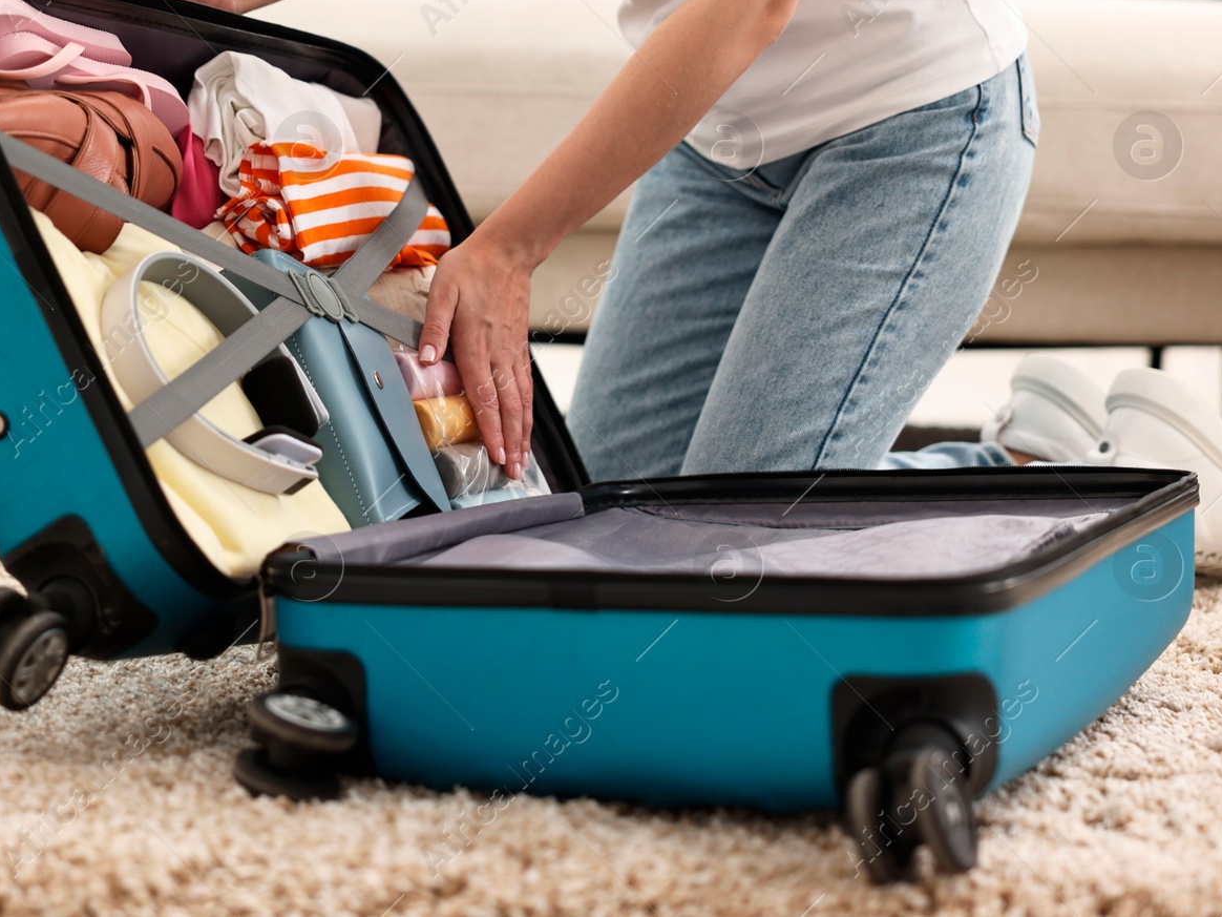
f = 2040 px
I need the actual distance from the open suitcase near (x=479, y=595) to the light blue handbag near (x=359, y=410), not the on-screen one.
26 cm
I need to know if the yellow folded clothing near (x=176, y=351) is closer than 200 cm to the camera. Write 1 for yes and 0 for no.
1
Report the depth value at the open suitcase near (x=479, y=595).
97 cm
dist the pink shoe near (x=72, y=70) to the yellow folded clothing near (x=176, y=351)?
18 cm
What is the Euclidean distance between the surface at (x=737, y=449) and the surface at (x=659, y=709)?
46 cm
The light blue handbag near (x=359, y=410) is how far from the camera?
120 cm
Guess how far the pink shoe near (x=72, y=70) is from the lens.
117 cm
